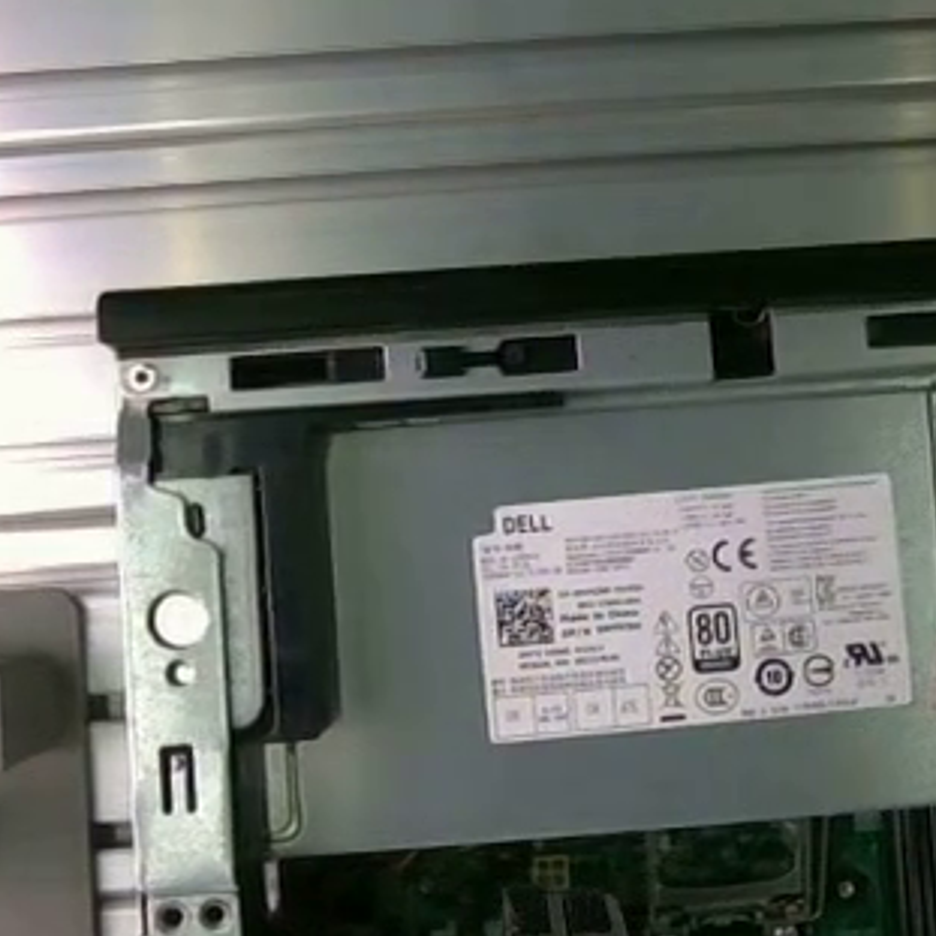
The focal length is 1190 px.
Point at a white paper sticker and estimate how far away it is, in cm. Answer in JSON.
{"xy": [720, 603], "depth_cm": 21.6}
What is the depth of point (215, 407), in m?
0.206
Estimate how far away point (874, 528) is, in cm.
21.7
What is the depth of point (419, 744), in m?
0.214
